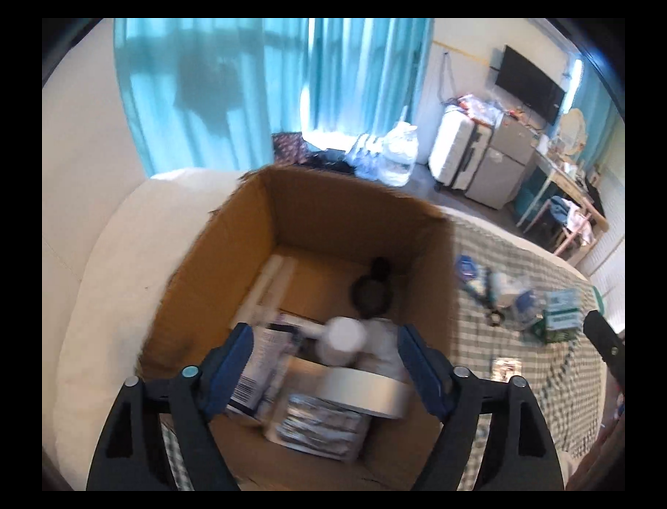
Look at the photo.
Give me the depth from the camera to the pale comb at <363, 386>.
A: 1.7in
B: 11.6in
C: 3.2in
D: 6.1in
D

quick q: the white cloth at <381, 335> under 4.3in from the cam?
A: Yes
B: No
B

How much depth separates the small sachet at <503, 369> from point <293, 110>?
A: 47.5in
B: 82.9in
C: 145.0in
A

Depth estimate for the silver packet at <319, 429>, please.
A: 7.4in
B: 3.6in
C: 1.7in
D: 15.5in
A

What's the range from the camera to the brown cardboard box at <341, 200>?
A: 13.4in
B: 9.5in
B

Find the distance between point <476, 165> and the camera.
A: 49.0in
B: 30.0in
A

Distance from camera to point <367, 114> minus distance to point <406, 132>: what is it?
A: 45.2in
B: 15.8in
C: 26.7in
B

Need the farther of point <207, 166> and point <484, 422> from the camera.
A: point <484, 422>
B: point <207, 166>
B

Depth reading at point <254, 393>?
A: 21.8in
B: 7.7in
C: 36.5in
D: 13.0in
B

